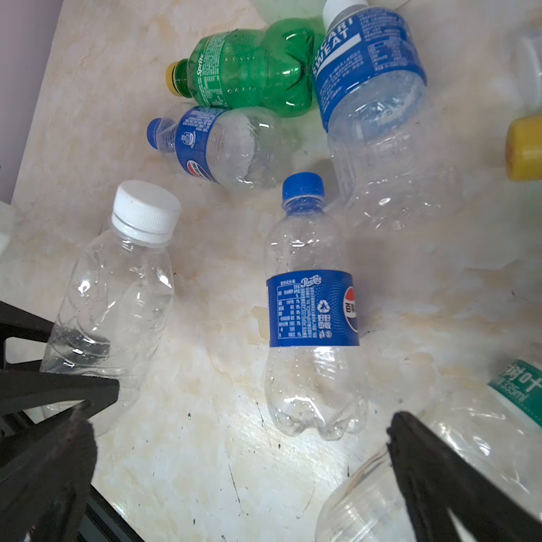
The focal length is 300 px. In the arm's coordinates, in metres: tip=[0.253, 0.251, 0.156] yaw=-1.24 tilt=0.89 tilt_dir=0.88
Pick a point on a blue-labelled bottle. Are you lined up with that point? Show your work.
Blue-labelled bottle: pixel (313, 310)
Going straight down, the gripper lands at: (329, 390)
Error right in the picture ≈ -0.003 m
Error up in the picture ≈ 0.041 m
Picture right, in the arm's axes = (cos(yaw), sin(yaw)) = (cos(-1.24), sin(-1.24)) = (0.325, -0.946)
Picture up, in the arm's axes = (-sin(yaw), cos(yaw)) = (0.946, 0.325)
Move = error right * picture right + error up * picture up = -0.003 * (0.325, -0.946) + 0.041 * (0.946, 0.325) = (0.038, 0.016) m
New position = tip + move = (0.253, 0.251) + (0.038, 0.016) = (0.291, 0.267) m
Length of the move = sqrt(0.038^2 + 0.016^2) = 0.041 m
Lined up (within 0.02 m)? 0.041 >= 0.02, so no
